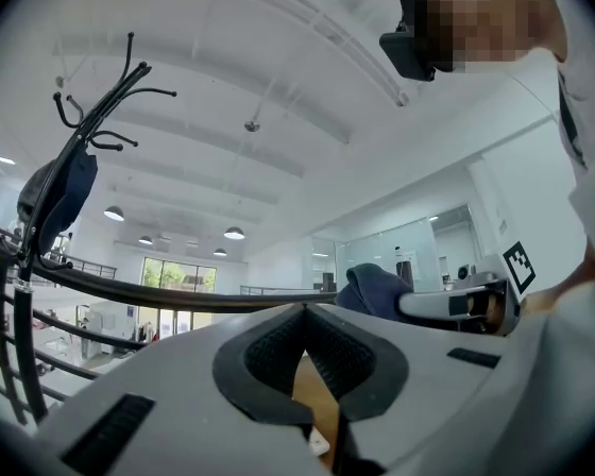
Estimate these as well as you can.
For this image, is point (300, 81) less than 370 cm away from the camera? Return a boolean. Answer: true
Length of the straight line joining point (300, 81) and point (259, 156)? (in cm) Answer: 198 cm
What's the distance to point (206, 105) from the camera position? (in cm) Answer: 226 cm
